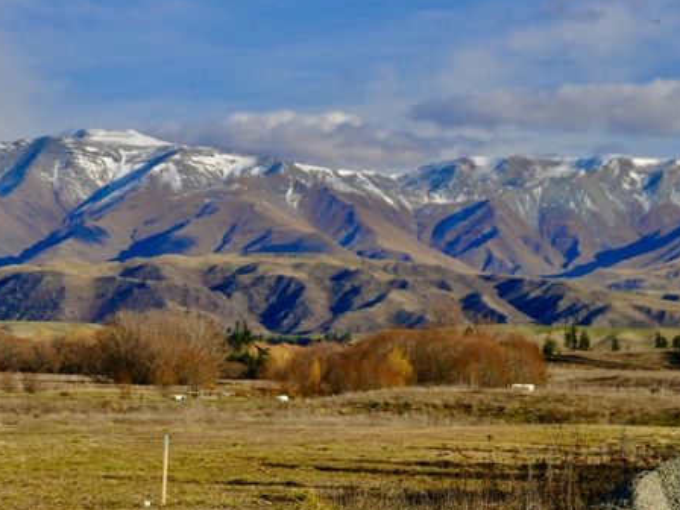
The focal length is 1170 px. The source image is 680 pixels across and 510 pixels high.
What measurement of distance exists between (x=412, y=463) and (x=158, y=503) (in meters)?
17.4

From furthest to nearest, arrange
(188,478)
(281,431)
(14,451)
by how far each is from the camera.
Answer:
(281,431), (14,451), (188,478)

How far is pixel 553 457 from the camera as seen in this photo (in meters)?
49.3

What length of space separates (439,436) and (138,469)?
28.5 meters

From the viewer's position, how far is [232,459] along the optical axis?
162 feet

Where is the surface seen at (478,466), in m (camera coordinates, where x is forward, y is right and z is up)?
(46.39, 5.52, -8.42)

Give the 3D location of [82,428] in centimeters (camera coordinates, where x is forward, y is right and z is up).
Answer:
(6743, -1485, -1004)

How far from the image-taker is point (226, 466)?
45307mm

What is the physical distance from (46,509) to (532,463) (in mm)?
22854

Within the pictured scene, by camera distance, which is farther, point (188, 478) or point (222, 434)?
point (222, 434)

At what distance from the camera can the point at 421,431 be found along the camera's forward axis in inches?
2835

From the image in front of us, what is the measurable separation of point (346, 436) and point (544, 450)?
14.0m

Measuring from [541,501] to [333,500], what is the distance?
5933mm

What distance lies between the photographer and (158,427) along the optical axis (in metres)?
71.0

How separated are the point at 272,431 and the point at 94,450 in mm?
19302

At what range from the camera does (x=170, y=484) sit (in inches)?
1468

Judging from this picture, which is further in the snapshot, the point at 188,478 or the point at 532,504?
the point at 188,478

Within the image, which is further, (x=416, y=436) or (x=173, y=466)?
(x=416, y=436)

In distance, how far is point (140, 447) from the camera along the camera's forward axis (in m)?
55.0

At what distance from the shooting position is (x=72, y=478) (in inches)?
1509

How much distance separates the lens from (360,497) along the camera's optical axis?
33655 millimetres

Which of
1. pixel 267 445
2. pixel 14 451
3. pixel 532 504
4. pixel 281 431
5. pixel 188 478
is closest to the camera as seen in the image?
pixel 532 504

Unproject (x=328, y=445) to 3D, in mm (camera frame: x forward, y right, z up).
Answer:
(58790, -574, -9596)
